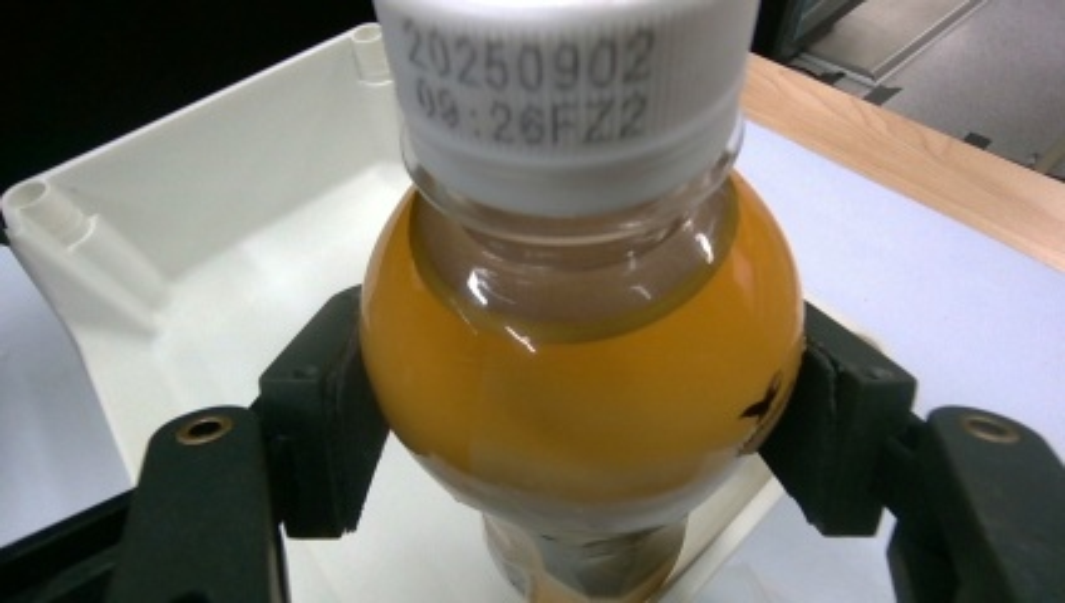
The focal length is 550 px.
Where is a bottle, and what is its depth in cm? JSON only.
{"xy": [581, 320], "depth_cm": 6.2}
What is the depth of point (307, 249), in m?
0.308
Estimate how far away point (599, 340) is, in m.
0.063
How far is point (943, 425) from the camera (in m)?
0.065
